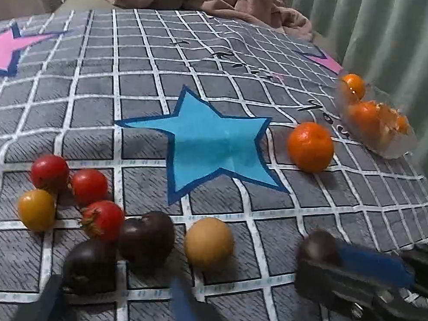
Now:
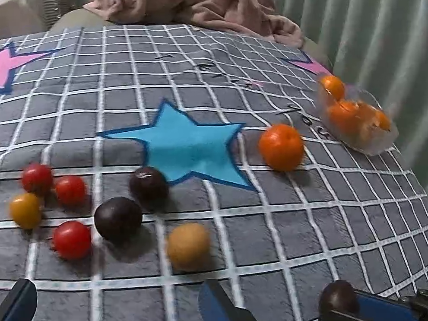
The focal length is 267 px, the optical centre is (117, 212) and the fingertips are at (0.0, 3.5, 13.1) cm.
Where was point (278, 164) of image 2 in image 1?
[308, 164]
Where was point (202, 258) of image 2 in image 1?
[230, 262]
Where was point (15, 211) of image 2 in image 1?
[26, 209]
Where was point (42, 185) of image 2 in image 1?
[56, 180]
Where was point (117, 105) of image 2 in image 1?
[134, 91]
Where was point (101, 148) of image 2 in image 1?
[120, 138]
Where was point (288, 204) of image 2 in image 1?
[318, 208]
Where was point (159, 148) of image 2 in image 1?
[184, 141]
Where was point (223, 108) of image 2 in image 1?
[246, 100]
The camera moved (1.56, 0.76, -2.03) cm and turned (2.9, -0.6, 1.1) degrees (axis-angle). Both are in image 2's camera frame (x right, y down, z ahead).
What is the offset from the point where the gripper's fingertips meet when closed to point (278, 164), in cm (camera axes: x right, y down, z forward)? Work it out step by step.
Match in image 1: (308, 164)
Lens distortion: too large to triangulate
Depth by eye ≈ 17.9 cm
Right of the camera ≈ 12.6 cm
Down from the camera ≈ -3.7 cm
From the fingertips = (right, down, depth) - fingertips = (12.6, -3.7, 17.9) - (0.0, 3.5, 13.1) = (12.6, -7.2, 4.8) cm
Between the fingers? no
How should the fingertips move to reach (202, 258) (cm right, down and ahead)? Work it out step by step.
Match in image 1: (230, 262)
Lens distortion: too large to triangulate
Depth by eye ≈ 13.5 cm
Right of the camera ≈ 4.5 cm
Down from the camera ≈ 2.4 cm
From the fingertips = (right, down, depth) - fingertips = (4.5, 2.4, 13.5) - (0.0, 3.5, 13.1) = (4.5, -1.1, 0.4) cm
Between the fingers? maybe
